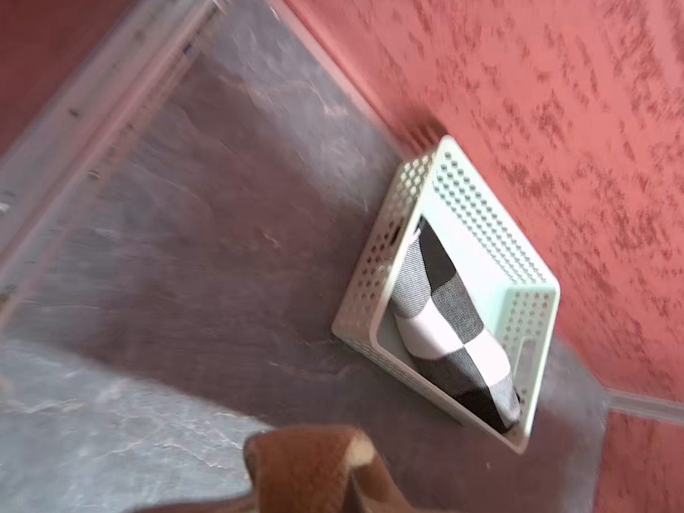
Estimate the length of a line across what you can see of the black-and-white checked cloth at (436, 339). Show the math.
Real span: about 9.5 cm
Endpoints: (411, 355), (478, 315)
Span in the image = sqrt((478 - 411)^2 + (355 - 315)^2) = 78 px
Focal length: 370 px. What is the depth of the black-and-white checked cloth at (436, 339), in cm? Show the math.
Depth = focal length * real span / span in the image = 370 * 9.5 / 78 = 45.1 cm
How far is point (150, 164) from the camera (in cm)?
32.9
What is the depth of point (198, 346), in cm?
34.8
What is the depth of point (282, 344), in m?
0.398
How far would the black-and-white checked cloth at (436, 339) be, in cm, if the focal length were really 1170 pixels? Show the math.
Depth = focal length * real span / span in the image = 1170 * 9.5 / 78 = 142.5 cm
